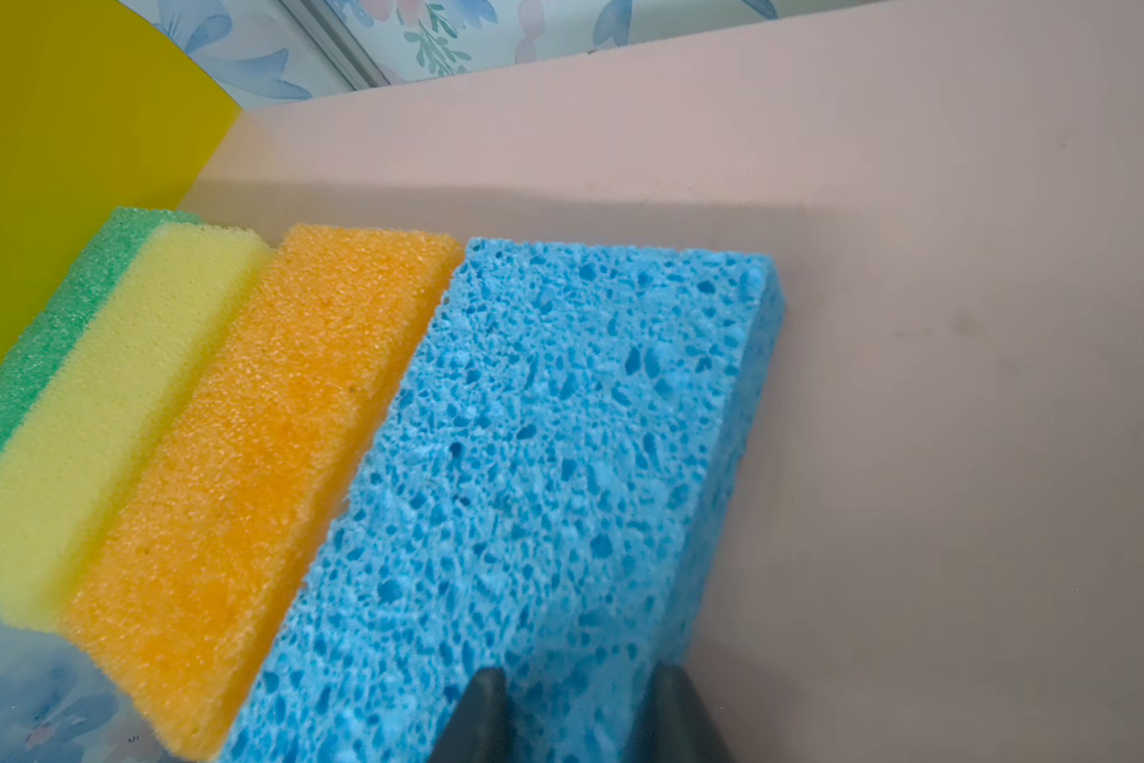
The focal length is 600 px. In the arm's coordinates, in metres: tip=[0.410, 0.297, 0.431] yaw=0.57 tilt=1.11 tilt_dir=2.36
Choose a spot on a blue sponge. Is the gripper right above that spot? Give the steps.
Blue sponge: at (521, 548)
Going straight down, the gripper lands at: (572, 699)
Gap right in the image ≈ -0.008 m
Gap up in the image ≈ 0.021 m
Image right, in the arm's axes = (cos(yaw), sin(yaw)) = (cos(0.57), sin(0.57)) = (0.842, 0.540)
Image up, in the arm's axes = (-sin(yaw), cos(yaw)) = (-0.540, 0.842)
Move = gap right × image right + gap up × image up = -0.008 × (0.842, 0.540) + 0.021 × (-0.540, 0.842) = (-0.018, 0.013) m
Goal = tip + move = (0.410, 0.297) + (-0.018, 0.013) = (0.392, 0.310) m
Length of the move = √((-0.018)² + 0.013²) = 0.022 m
Lined up (within 0.02 m)? 0.022 ≥ 0.02, so no
